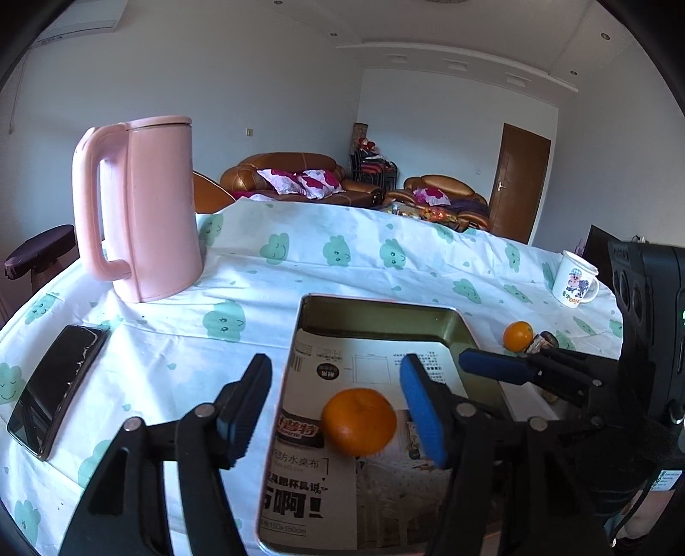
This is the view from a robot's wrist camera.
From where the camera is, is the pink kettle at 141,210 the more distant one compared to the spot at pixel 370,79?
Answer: no
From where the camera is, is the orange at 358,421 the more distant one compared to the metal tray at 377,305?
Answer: no
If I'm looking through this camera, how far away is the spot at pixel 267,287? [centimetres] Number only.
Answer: 30
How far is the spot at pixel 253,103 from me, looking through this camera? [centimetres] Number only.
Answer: 225
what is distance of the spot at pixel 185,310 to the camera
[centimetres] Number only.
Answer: 25
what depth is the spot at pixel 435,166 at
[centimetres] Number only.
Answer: 380
